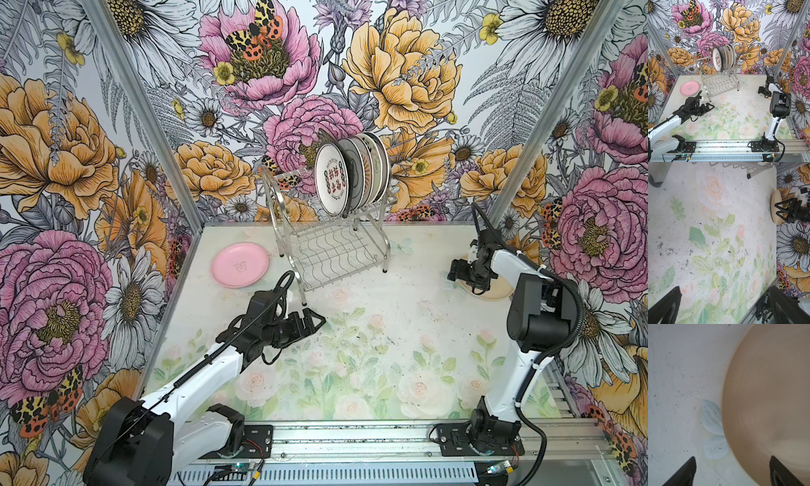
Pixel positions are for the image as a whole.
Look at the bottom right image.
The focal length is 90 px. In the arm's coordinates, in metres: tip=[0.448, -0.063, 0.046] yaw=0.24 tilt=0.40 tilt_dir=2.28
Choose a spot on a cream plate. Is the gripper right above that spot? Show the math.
Cream plate: pixel (795, 394)
Spot straight below the gripper: (736, 445)
Gap right in the picture ≈ 0.070 m
Gap up in the picture ≈ 0.065 m
Picture right, in the arm's axes = (cos(yaw), sin(yaw)) = (cos(0.24), sin(0.24)) = (0.971, 0.238)
Picture up, in the arm's axes = (-sin(yaw), cos(yaw)) = (-0.238, 0.971)
Move = gap right × picture right + gap up × picture up = 0.070 × (0.971, 0.238) + 0.065 × (-0.238, 0.971) = (0.053, 0.080) m
Goal = tip + move = (0.448, -0.063) + (0.053, 0.080) = (0.501, 0.017) m
Length of the move = √(0.053² + 0.080²) = 0.096 m
Lined up (within 0.02 m)? 0.096 ≥ 0.02, so no
